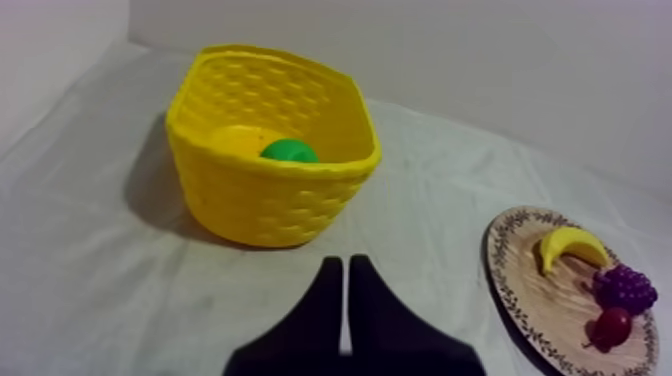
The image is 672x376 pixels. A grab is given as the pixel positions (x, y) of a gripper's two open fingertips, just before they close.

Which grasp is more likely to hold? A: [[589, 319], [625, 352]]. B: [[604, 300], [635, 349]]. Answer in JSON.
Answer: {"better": "A", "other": "misses"}

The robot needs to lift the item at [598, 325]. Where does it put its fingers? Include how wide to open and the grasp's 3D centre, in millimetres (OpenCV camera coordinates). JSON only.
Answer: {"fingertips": [[586, 320], [628, 344]], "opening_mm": 83, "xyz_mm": [340, 176, 369]}

